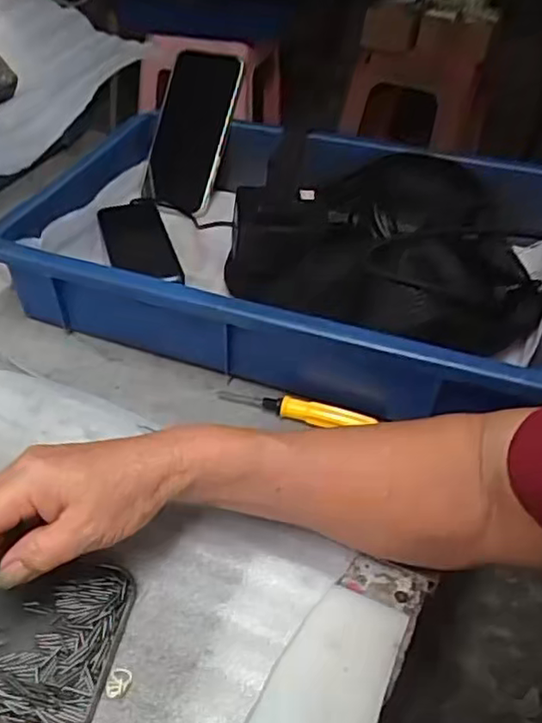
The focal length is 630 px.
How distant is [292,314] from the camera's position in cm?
43.2

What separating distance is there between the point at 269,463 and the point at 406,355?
0.12 m

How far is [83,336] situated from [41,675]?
298 millimetres

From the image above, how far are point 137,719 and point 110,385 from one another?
26.5 cm

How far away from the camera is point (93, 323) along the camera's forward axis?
0.52 meters

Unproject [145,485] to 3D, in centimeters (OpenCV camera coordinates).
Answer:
(-6.3, 6.3, 30.5)

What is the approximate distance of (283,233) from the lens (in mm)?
566

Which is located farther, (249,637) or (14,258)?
(14,258)

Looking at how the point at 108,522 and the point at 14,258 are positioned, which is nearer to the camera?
the point at 108,522

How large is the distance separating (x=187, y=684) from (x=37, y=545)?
0.11 m

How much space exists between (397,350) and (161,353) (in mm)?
192

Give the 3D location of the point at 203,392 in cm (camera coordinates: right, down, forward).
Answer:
(-5.4, 2.6, 48.6)

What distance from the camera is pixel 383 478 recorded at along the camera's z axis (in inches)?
13.42

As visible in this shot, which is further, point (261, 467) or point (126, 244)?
point (126, 244)

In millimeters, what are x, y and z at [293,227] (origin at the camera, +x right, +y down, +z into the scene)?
(14, -105, 567)

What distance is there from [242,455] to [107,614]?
11.8 cm

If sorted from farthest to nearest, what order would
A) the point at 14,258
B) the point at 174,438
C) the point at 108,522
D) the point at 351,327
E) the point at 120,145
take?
the point at 120,145
the point at 14,258
the point at 351,327
the point at 174,438
the point at 108,522

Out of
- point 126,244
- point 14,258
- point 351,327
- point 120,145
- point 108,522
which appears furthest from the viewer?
point 120,145

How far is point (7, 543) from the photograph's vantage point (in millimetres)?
290

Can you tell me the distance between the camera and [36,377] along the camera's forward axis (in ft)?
1.56

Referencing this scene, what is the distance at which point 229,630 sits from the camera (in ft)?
1.06

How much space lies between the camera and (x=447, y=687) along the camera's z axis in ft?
3.19

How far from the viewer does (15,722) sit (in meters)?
0.27
